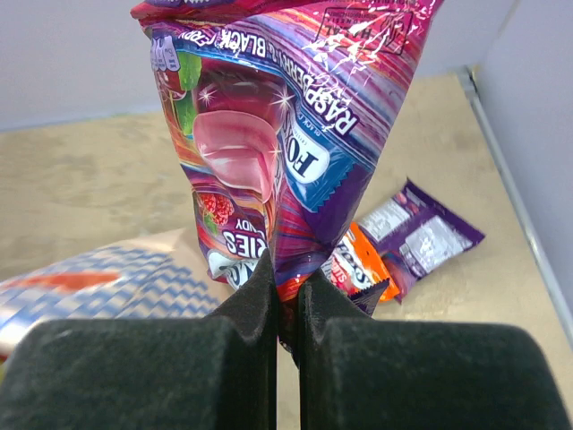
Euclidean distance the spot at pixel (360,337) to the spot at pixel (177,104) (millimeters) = 122
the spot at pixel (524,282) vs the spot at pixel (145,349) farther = spot at pixel (524,282)
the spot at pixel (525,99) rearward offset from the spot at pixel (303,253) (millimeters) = 450
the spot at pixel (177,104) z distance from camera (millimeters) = 131
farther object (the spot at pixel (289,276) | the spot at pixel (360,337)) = spot at pixel (289,276)
